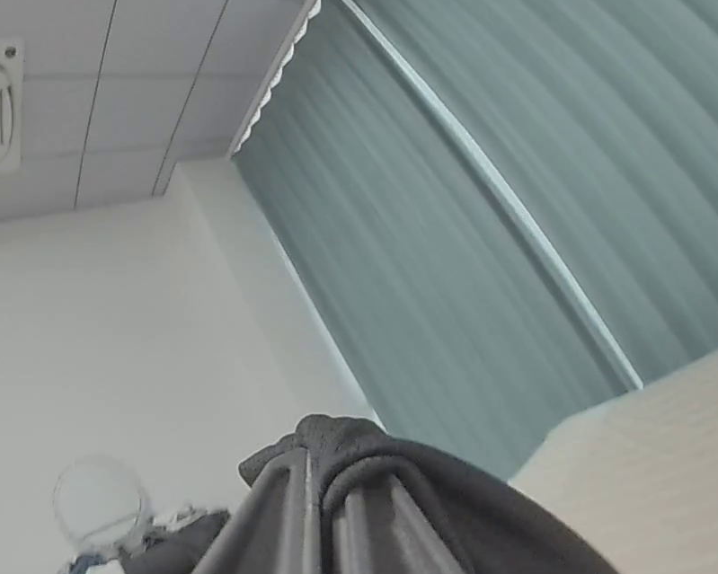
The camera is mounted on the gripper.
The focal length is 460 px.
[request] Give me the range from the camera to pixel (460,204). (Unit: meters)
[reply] Around 2.2 metres
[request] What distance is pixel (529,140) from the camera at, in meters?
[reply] Around 1.9 metres
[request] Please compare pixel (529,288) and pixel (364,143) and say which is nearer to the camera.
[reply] Pixel (529,288)
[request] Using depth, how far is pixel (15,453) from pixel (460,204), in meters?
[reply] Around 2.6 metres
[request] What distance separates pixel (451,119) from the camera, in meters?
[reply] Around 2.1 metres
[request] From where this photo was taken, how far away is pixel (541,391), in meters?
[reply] Around 2.2 metres
